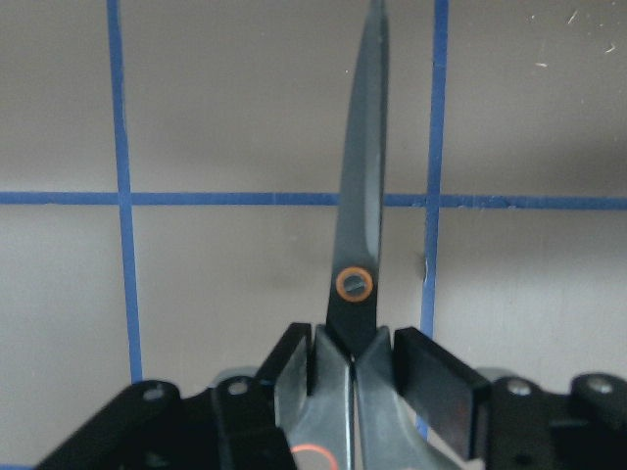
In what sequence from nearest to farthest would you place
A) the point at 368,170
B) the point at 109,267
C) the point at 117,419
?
the point at 117,419
the point at 368,170
the point at 109,267

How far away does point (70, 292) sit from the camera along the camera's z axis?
0.36 m

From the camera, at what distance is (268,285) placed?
35.1cm

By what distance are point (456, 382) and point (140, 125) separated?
0.31m

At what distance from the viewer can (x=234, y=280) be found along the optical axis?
0.35 m

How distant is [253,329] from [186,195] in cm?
11.6

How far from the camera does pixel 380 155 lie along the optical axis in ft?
0.46

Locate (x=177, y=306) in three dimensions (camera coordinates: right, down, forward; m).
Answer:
(-0.110, 0.057, 0.356)

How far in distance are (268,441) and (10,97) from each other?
380 mm

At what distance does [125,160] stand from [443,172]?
0.24m

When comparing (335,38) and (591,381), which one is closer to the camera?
(591,381)

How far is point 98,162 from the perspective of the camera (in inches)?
13.79

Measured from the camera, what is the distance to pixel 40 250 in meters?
0.36

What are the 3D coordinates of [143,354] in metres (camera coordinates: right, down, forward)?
(-0.138, 0.096, 0.360)

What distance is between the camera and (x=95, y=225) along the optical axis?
35.4cm

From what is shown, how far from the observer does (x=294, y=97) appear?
33.9cm

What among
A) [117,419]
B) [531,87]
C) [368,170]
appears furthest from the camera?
[531,87]

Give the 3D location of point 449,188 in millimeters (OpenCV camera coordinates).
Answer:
(99, -34, 340)

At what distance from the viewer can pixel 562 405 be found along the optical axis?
0.339ft

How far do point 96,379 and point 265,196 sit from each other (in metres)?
0.20

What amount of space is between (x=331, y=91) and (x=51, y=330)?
11.38 inches

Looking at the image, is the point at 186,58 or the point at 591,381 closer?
the point at 591,381
